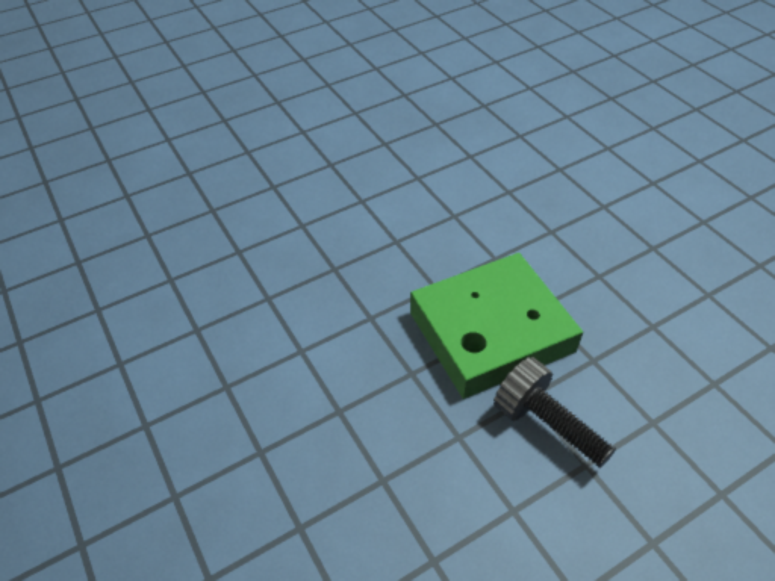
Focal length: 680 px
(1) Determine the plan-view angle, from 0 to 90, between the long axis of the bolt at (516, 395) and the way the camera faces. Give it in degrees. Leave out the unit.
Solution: 41
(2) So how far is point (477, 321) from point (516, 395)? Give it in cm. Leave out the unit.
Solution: 4.8
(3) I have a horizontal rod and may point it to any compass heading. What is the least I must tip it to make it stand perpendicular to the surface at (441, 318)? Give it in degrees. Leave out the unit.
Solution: 90
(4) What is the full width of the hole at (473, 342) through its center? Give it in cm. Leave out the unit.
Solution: 1.2
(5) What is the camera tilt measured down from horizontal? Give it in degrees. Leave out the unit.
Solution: 50
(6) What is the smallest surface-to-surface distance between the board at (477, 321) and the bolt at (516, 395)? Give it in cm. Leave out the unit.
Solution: 0.4
